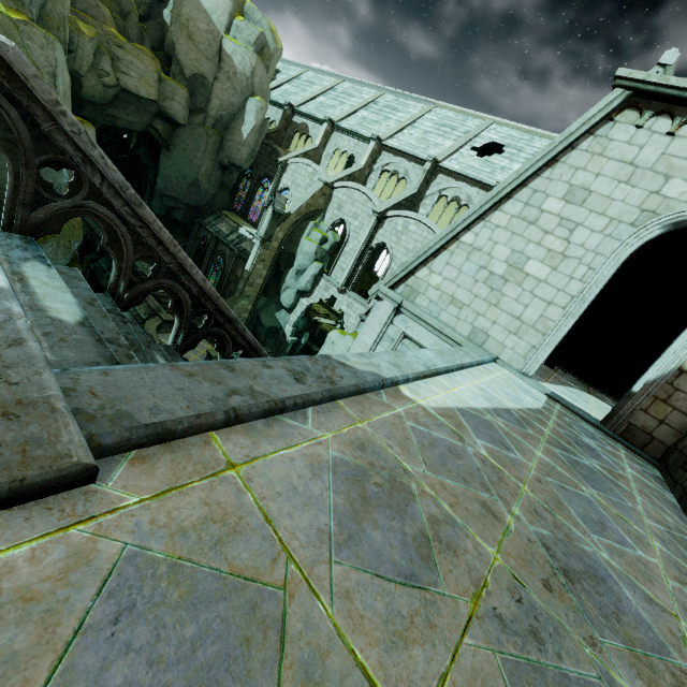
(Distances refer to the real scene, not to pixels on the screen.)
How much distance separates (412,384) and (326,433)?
6.25 ft

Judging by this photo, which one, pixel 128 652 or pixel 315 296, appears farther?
pixel 315 296

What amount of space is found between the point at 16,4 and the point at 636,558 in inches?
885

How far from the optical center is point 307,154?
105ft

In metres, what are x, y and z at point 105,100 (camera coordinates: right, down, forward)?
(-15.92, -16.28, 23.00)

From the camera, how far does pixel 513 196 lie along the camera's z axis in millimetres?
8109

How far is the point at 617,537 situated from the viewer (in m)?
3.12

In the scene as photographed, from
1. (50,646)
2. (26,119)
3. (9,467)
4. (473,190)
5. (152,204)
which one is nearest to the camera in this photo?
(50,646)

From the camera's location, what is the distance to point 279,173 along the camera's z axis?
31.0 meters

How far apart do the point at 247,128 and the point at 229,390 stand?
32364 mm

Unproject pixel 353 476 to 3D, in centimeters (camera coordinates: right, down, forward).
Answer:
(6, 81, 211)

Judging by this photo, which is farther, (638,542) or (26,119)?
(638,542)

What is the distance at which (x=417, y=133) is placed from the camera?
2945 centimetres

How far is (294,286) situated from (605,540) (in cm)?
2776

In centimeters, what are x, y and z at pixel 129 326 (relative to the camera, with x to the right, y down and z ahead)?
(-207, -16, 332)

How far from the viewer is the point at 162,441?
1.64 meters

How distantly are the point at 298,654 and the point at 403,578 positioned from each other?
0.64 m

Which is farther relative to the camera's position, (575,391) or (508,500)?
(575,391)

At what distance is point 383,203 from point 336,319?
21.4m

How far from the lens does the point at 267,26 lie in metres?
27.5

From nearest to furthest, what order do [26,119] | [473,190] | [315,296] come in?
[26,119]
[473,190]
[315,296]

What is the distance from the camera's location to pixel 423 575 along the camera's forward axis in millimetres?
1707

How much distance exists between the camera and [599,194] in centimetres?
719
